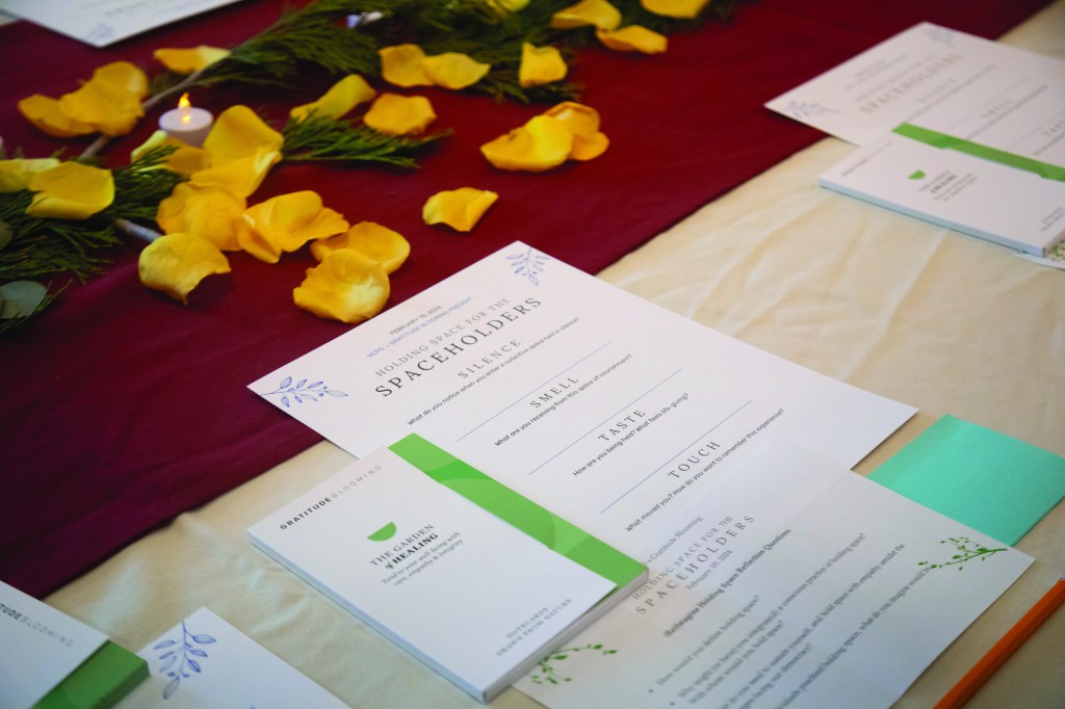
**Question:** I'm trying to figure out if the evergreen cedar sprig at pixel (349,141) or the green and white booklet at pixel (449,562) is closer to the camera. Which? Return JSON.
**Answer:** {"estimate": "green and white booklet"}

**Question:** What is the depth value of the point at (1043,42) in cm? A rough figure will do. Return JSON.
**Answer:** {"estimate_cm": 106}

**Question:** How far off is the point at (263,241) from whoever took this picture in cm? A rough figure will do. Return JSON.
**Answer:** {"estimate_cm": 79}

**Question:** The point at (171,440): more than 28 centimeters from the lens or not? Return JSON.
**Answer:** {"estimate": true}

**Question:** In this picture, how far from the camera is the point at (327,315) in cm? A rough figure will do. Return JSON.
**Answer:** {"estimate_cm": 74}

